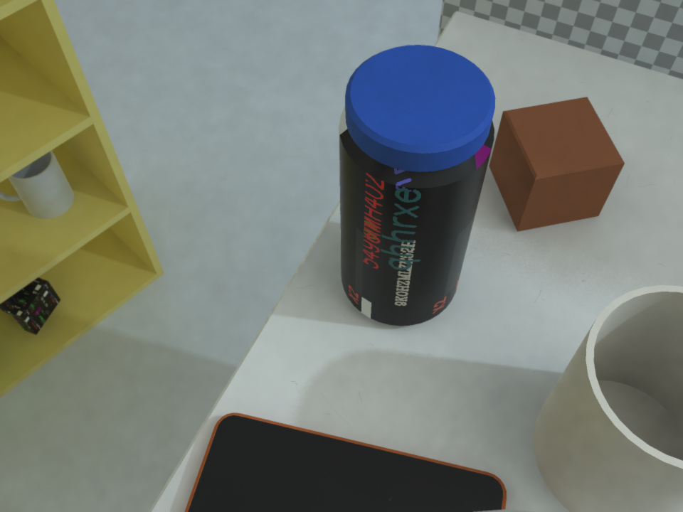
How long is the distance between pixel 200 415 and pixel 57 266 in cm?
43.8

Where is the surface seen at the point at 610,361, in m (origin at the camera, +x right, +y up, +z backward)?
(0.132, -0.052, -0.356)

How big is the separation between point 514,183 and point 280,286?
1039 millimetres

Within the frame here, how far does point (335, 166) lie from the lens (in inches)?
62.76

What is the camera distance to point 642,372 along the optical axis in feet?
1.177

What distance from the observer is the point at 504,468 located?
35.5 centimetres

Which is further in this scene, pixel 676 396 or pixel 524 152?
pixel 524 152

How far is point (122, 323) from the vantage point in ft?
4.551

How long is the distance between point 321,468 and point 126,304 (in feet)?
3.731

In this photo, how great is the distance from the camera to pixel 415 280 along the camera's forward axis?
1.152ft

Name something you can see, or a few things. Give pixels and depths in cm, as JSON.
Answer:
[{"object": "jar", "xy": [410, 178], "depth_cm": 29.0}]

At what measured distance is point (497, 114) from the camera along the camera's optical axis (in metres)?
0.483

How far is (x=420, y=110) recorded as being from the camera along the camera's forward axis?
0.286m

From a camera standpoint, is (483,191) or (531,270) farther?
(483,191)

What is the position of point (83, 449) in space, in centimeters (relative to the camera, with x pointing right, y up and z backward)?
(-44.6, -33.4, -125.4)

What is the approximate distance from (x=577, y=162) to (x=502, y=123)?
5.1 cm

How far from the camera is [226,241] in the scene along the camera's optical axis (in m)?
1.488
